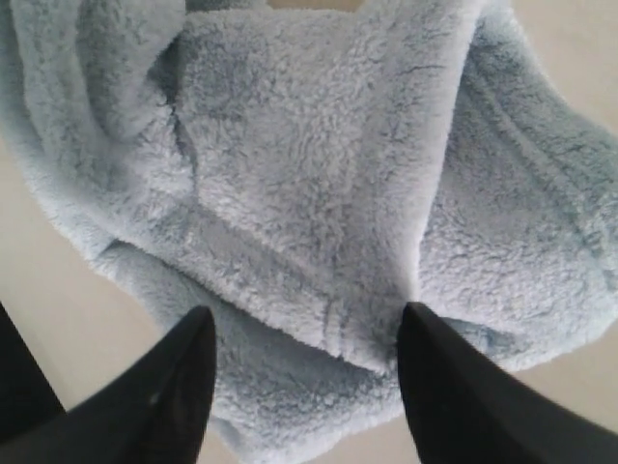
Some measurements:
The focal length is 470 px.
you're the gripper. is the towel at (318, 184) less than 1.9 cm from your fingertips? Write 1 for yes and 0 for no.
0

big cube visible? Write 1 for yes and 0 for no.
0

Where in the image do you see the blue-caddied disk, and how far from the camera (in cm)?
This photo doesn't show any blue-caddied disk.

